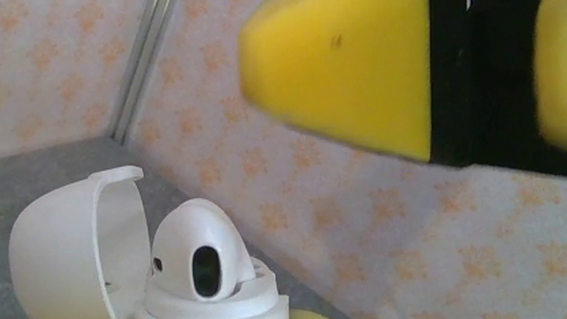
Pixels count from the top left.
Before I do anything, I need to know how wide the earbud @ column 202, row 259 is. 1.2 cm
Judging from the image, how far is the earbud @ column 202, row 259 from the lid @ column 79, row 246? 1.5 cm
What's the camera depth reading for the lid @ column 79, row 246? 6.4 cm
